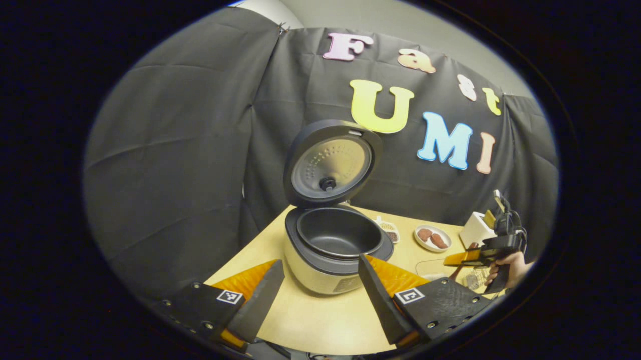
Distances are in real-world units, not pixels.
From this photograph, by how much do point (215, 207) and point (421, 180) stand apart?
3.704ft

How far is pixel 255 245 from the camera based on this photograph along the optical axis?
44.8cm

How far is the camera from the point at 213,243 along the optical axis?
68.4 cm

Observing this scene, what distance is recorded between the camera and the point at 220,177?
2.291ft

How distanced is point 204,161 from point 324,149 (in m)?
0.609

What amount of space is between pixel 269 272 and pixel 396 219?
0.815m

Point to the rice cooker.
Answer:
(330, 250)

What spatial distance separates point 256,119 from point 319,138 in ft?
2.361

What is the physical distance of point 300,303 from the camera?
0.903ft

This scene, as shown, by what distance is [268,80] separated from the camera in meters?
0.729

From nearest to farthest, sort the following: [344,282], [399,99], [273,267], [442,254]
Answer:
1. [273,267]
2. [344,282]
3. [442,254]
4. [399,99]

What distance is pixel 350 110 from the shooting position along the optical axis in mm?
759

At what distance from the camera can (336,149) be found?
0.355 metres

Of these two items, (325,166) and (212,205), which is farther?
(212,205)

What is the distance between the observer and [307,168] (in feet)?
1.200

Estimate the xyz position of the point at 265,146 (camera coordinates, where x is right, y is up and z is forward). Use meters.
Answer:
(-0.321, 0.252, 0.859)

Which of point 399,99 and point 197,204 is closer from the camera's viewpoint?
point 197,204

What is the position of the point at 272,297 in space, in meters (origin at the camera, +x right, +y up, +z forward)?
(-0.039, -0.102, 0.093)
